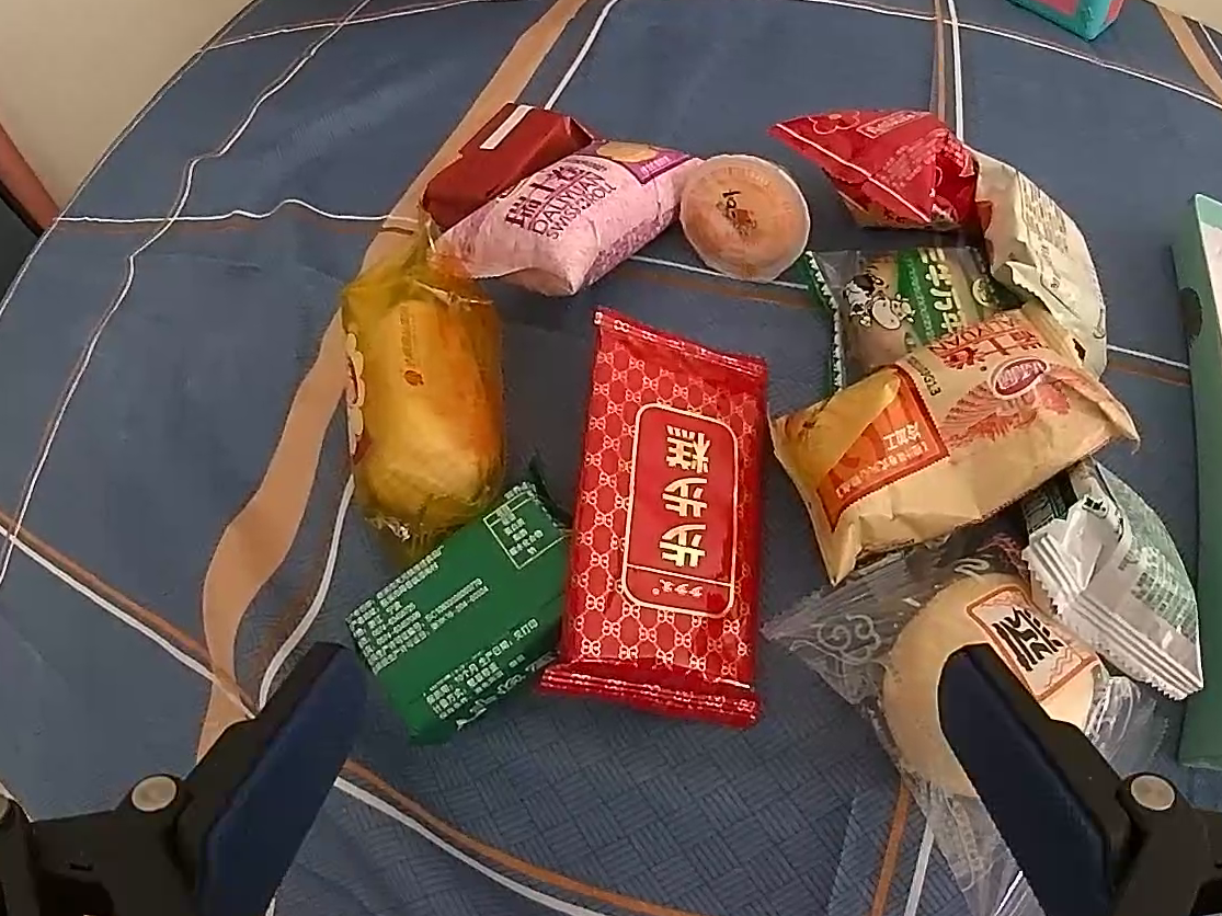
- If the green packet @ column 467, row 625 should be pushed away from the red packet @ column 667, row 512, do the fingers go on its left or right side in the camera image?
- Right
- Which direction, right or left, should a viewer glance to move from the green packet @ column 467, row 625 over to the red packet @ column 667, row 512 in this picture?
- Right
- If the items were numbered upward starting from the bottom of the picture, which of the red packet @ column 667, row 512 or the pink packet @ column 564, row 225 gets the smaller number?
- The red packet
